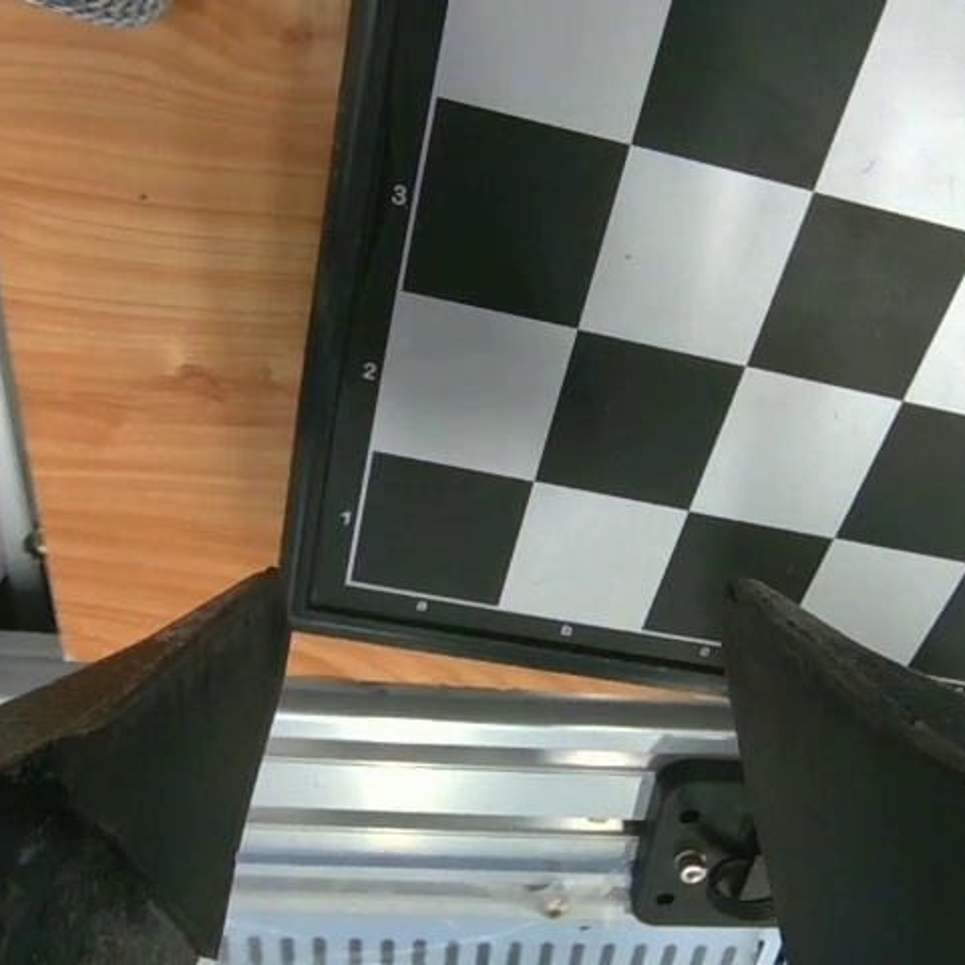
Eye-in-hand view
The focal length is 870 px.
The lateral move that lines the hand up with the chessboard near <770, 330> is 5.3 cm right.
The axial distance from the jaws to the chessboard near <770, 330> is 5.5 cm.
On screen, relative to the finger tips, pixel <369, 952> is lower.
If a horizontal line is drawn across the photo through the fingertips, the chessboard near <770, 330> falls above it.
